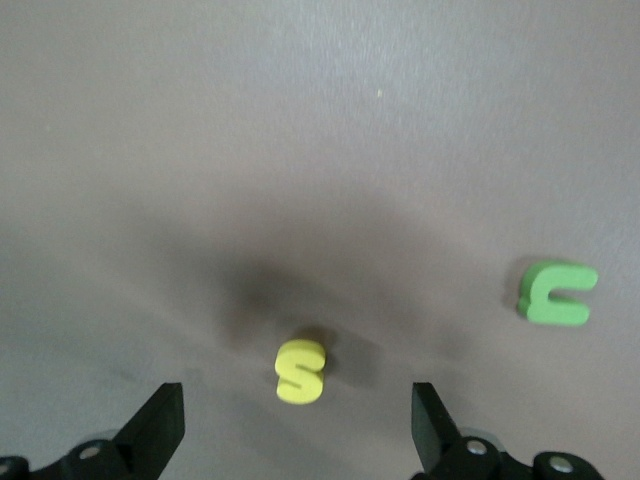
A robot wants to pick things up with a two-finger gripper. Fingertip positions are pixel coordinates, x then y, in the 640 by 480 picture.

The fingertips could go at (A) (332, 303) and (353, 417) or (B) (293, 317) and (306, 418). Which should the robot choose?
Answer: B

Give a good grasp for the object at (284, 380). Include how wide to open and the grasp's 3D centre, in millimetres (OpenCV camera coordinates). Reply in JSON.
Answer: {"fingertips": [[249, 364], [350, 375]], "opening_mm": 42, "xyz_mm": [-10, 52, 160]}

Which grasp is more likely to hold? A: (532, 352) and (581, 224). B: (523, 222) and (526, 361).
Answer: A

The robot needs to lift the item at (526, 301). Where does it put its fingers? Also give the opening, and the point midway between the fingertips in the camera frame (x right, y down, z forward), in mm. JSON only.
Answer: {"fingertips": [[492, 287], [611, 291]], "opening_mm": 46, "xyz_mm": [89, 18, 149]}

